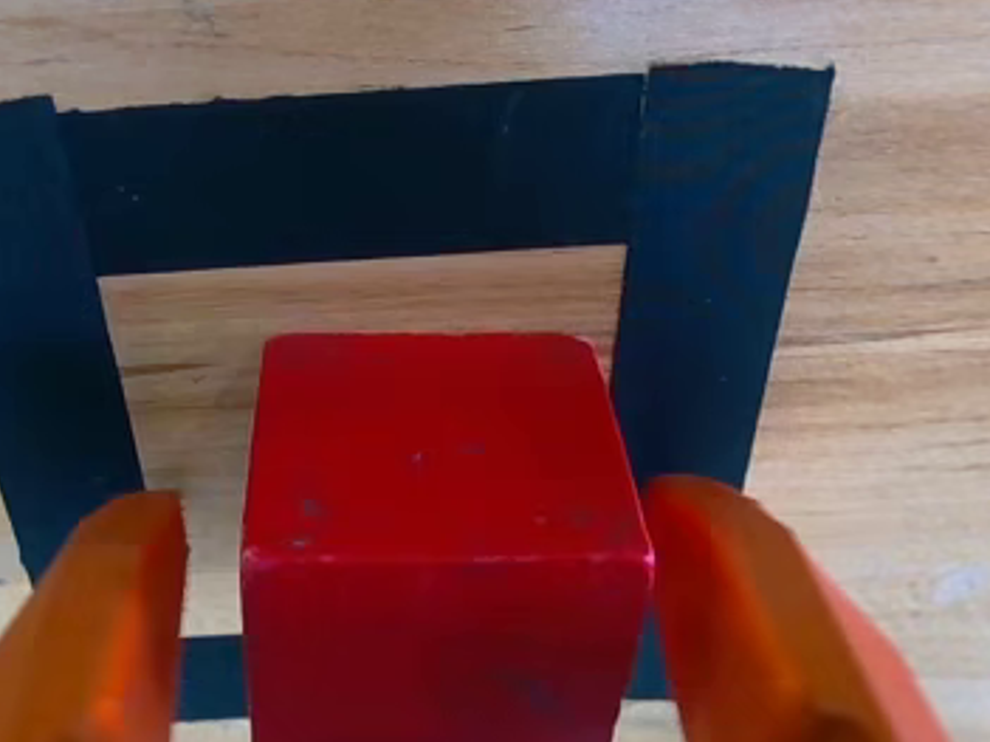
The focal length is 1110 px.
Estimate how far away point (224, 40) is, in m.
0.11
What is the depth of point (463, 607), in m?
0.11
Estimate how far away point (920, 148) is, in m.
0.12
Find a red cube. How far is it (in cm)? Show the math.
Pixel: (447, 551)
Endpoints: (241, 568), (650, 568)
Size in the image = 650 − 241 = 409 px
Physical size ≈ 3.9 cm
Depth = focal length × physical size ÷ size in the image = 1110 × 3.9 ÷ 409 = 10.6 cm
